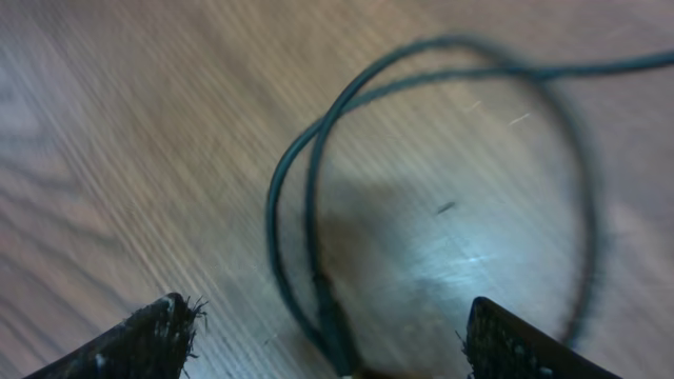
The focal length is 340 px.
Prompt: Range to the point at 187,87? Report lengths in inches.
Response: 6.2 inches

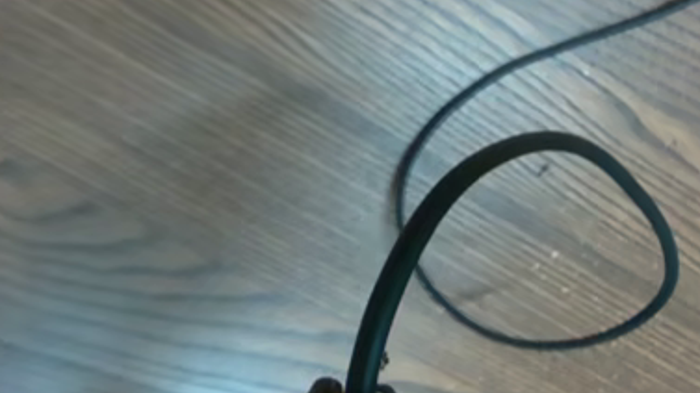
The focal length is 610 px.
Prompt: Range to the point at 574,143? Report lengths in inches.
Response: 11.1 inches

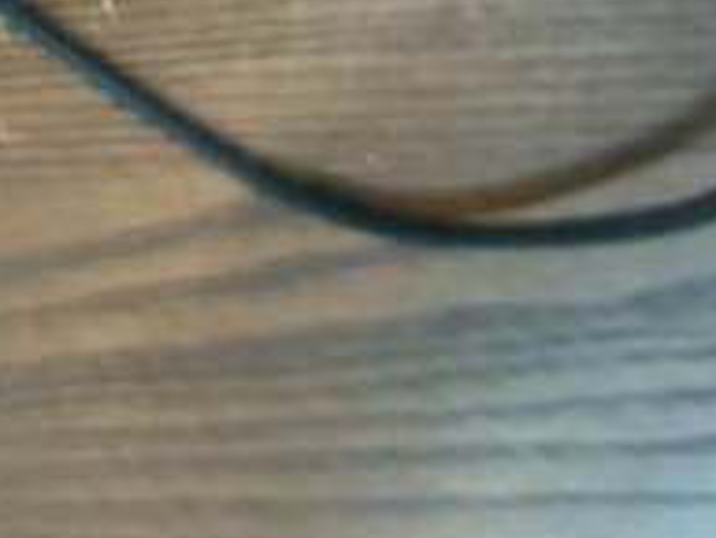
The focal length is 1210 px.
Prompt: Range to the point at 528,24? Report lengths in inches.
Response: 6.6 inches

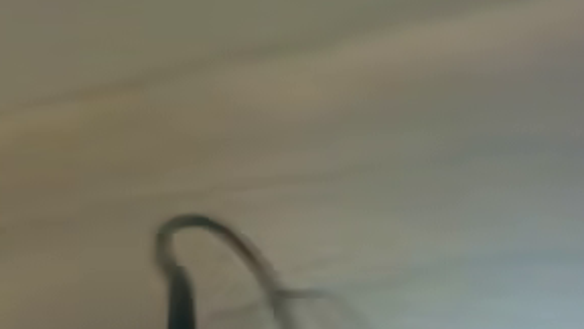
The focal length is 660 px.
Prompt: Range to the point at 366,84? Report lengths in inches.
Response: 25.9 inches

